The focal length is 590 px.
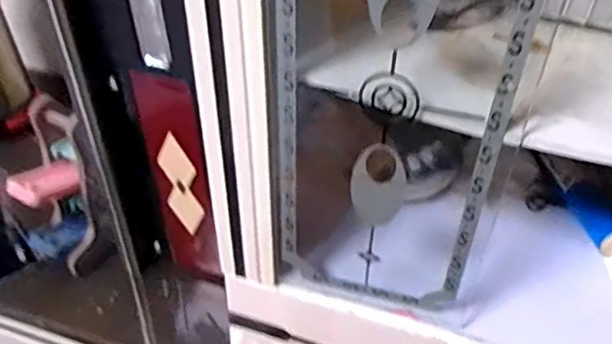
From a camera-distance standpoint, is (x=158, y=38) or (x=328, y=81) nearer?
(x=328, y=81)

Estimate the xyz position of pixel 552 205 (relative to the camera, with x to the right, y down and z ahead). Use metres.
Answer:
(0.303, 0.041, 0.708)

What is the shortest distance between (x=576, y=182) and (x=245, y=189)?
0.408m

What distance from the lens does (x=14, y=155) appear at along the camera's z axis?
1063 millimetres

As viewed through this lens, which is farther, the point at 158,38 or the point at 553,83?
the point at 158,38

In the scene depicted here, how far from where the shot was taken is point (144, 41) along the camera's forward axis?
1.988 feet

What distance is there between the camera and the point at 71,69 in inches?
24.60

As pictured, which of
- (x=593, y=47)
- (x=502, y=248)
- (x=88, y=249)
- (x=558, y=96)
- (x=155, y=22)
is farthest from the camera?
(x=88, y=249)

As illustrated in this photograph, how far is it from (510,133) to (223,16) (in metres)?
0.232

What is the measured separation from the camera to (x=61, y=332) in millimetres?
811

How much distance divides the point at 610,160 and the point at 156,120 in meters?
0.512

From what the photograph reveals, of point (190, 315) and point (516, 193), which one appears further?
point (190, 315)

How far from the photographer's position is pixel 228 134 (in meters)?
0.512

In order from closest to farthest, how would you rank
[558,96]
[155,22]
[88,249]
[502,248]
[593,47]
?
[558,96]
[593,47]
[155,22]
[502,248]
[88,249]

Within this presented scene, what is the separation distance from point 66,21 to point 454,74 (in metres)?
0.374

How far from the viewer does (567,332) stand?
0.656 m

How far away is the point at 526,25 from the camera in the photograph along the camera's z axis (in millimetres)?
371

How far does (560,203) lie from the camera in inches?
27.55

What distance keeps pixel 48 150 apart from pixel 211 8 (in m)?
0.455

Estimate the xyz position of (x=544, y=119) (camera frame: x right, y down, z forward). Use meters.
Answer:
(0.186, -0.041, 0.444)

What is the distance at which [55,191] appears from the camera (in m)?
0.761

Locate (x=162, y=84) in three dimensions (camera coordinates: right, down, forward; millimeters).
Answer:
(-170, -105, 708)

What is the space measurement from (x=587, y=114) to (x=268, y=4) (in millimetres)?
262
